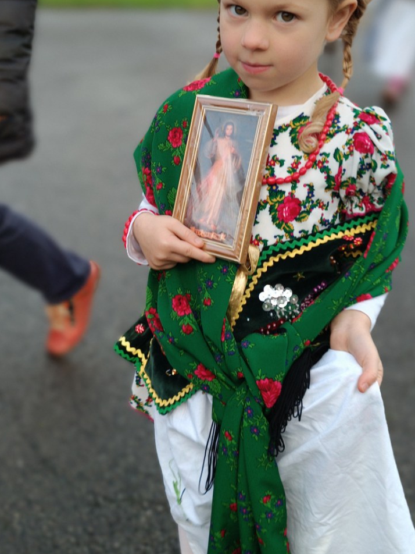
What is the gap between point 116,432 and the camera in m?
2.72

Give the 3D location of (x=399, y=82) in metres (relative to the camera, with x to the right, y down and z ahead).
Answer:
(1.57, -1.60, 6.53)

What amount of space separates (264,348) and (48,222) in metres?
2.86

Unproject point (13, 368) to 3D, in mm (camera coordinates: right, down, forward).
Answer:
(-740, 348, 3006)

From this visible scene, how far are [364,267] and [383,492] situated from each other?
0.42 m

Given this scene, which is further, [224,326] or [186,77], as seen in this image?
[186,77]

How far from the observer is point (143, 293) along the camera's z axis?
139 inches

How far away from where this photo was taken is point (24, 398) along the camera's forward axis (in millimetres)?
2849

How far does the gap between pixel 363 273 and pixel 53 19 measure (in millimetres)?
8956

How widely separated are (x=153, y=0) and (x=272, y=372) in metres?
10.6

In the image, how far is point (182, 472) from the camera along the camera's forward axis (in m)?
1.72

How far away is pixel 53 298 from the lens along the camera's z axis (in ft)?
9.62

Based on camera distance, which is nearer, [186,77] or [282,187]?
[282,187]

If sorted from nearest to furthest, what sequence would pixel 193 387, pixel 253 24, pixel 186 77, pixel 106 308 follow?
1. pixel 253 24
2. pixel 193 387
3. pixel 106 308
4. pixel 186 77

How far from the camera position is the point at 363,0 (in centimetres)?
151

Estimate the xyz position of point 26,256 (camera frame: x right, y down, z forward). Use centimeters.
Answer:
(-64, -7, 274)

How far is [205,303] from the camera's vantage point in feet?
5.03

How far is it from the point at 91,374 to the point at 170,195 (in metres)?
1.57

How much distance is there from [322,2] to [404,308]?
2388 mm

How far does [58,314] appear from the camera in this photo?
3007 mm

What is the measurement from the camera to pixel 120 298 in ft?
11.5

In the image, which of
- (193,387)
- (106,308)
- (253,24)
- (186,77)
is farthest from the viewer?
(186,77)
